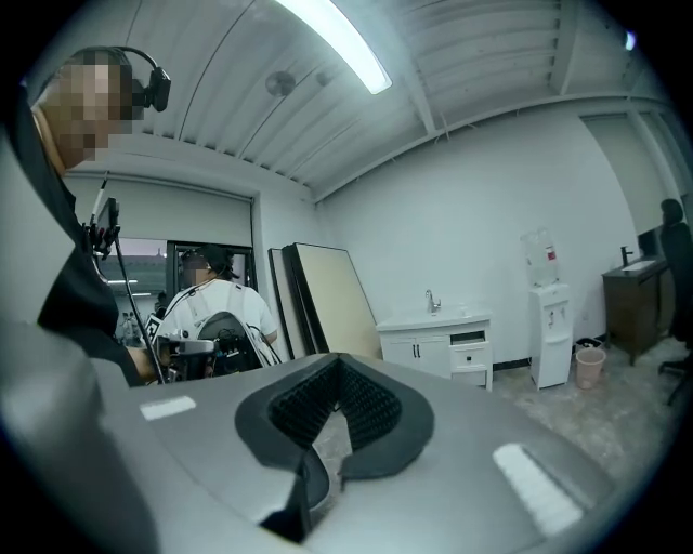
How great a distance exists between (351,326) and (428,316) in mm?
820

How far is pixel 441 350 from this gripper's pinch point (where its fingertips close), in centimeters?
154.4

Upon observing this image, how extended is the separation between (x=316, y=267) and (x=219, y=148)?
5.933 feet

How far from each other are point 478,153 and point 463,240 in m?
1.090

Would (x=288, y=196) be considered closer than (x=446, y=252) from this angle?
No

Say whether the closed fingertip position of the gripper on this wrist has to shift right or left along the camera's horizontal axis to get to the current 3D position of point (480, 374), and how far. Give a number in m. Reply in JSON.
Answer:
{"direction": "right", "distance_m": 1.165}

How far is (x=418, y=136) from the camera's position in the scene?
1.517 m

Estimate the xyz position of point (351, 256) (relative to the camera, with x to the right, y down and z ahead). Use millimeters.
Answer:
(107, -253, 2365)

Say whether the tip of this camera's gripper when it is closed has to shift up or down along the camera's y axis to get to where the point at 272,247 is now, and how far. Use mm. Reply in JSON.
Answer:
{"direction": "up", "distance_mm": 378}

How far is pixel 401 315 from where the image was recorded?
6.330 feet

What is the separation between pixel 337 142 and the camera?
5.570 ft

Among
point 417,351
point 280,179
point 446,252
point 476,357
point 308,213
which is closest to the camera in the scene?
point 476,357

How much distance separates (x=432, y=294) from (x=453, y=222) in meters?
0.847

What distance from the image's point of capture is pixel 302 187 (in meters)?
2.414

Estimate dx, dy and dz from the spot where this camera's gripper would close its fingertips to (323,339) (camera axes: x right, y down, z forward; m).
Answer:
(-0.186, 0.552, 1.348)

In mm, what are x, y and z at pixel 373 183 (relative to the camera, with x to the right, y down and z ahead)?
(411, -1292, 2127)

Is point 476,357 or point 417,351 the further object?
point 417,351

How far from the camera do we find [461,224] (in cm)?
151.3

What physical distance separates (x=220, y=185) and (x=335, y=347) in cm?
222.7

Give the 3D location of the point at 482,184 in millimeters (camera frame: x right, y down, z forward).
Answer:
(1510, -983, 1333)

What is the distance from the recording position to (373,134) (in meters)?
1.641

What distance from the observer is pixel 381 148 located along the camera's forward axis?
1.808 metres

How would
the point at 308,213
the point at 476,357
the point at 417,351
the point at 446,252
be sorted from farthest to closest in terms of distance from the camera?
the point at 308,213
the point at 446,252
the point at 417,351
the point at 476,357

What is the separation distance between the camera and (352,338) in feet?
5.515

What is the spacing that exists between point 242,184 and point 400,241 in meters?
2.060

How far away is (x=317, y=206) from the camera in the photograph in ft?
8.785

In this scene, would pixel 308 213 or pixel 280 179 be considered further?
pixel 308 213
